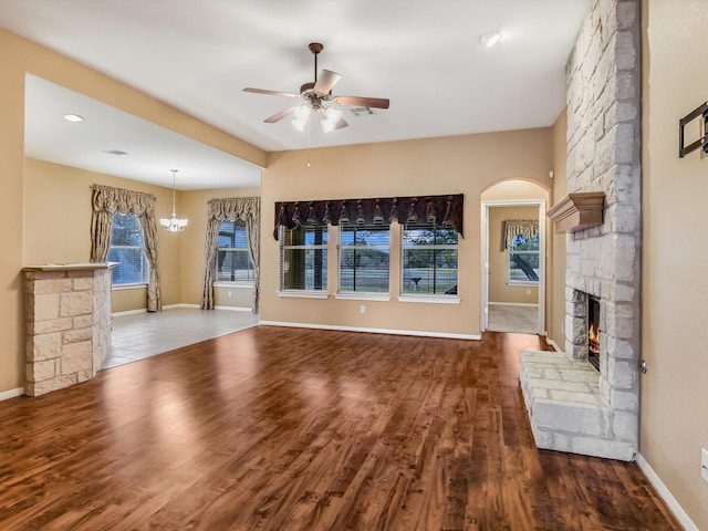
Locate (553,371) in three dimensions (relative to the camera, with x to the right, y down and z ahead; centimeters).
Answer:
(159, 84, 306)

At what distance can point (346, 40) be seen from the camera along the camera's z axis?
10.9ft

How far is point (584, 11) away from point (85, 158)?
7281mm

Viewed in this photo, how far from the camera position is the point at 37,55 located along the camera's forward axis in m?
3.41

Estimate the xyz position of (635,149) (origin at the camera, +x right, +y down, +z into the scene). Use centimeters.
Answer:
(172, -71, 235)

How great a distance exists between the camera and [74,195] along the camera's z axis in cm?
714

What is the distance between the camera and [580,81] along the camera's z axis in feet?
10.7

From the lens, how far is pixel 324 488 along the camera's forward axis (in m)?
2.05

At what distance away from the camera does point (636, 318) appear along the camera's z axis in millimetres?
2320

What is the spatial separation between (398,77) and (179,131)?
292 cm

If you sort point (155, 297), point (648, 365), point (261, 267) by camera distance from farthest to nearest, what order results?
1. point (155, 297)
2. point (261, 267)
3. point (648, 365)

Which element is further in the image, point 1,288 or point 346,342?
point 346,342

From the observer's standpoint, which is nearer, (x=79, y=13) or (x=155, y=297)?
(x=79, y=13)

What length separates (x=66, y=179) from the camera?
7.03 m

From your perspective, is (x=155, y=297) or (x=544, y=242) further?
(x=155, y=297)

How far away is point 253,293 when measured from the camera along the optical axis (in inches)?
345

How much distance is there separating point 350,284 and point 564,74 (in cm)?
415

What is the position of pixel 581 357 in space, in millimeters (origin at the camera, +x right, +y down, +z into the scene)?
(2013, 818, 3400)

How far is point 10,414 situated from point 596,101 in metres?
4.99

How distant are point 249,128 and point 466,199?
341 cm

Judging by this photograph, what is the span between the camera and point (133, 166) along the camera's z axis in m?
7.00

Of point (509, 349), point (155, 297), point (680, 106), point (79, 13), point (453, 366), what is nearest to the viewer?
point (680, 106)

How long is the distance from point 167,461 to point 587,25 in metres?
4.23
